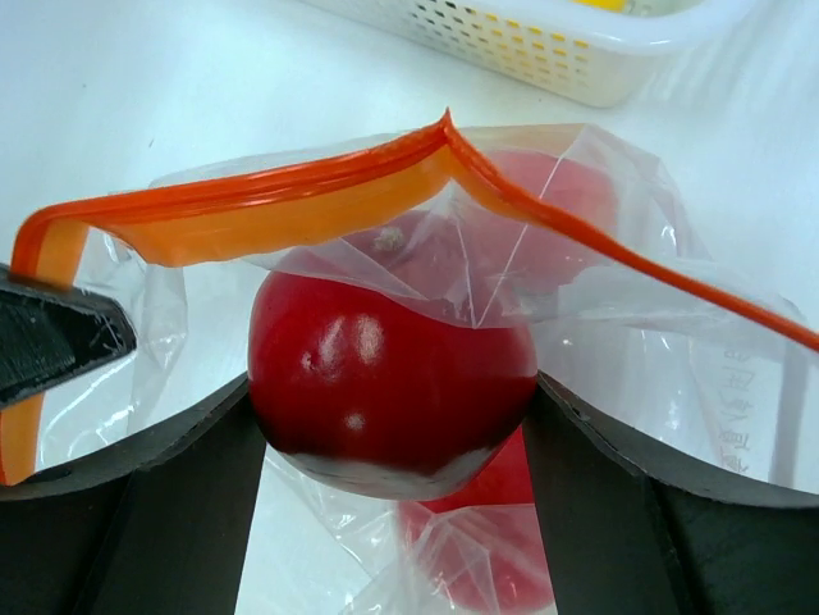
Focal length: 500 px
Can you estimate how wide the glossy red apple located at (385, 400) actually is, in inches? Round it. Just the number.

3

